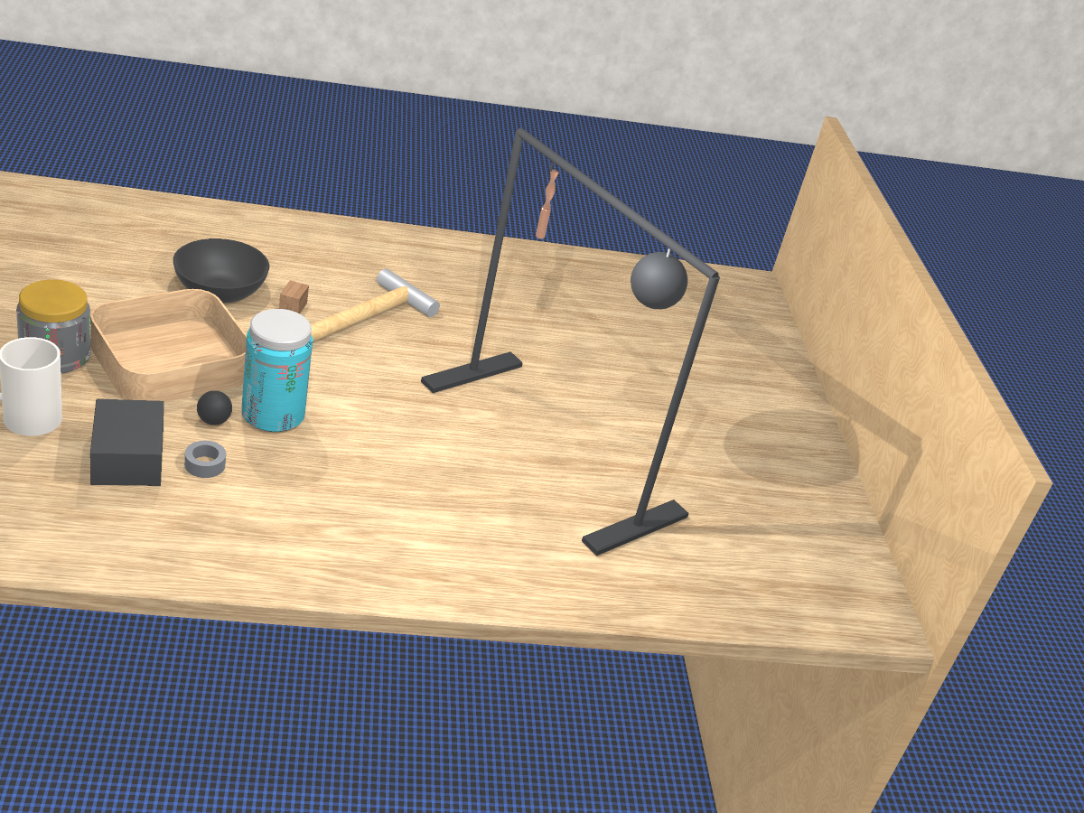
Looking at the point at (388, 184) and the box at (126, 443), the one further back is the point at (388, 184).
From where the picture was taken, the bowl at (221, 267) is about 6 ft away.
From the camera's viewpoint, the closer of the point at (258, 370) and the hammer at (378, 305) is the point at (258, 370).
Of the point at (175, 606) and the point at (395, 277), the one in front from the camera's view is the point at (175, 606).
